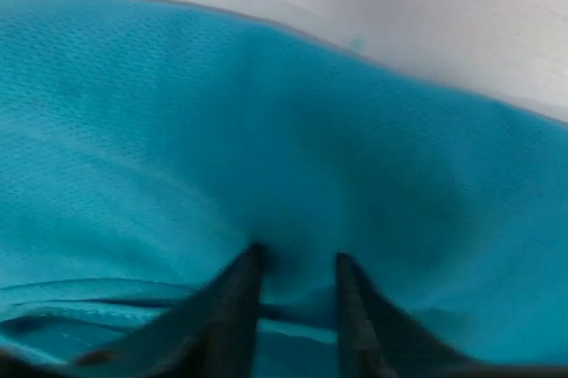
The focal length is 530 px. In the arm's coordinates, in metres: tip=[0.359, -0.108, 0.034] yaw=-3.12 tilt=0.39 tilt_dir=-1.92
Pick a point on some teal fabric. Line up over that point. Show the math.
Teal fabric: at (93, 147)
Going straight down, the gripper lands at: (295, 253)
Error right in the image ≈ -0.048 m
Error up in the image ≈ 0.037 m
Image right, in the arm's axes = (cos(yaw), sin(yaw)) = (cos(-3.12), sin(-3.12)) = (-1.000, -0.022)
Image up, in the arm's axes = (-sin(yaw), cos(yaw)) = (0.022, -1.000)
Move = error right × image right + error up × image up = -0.048 × (-1.000, -0.022) + 0.037 × (0.022, -1.000) = (0.049, -0.036) m
Goal = tip + move = (0.359, -0.108) + (0.049, -0.036) = (0.408, -0.144) m
Distance to move = √(0.049² + (-0.036)²) = 0.061 m
Lined up to begin with (within 0.02 m)? 0.061 ≥ 0.02, so no
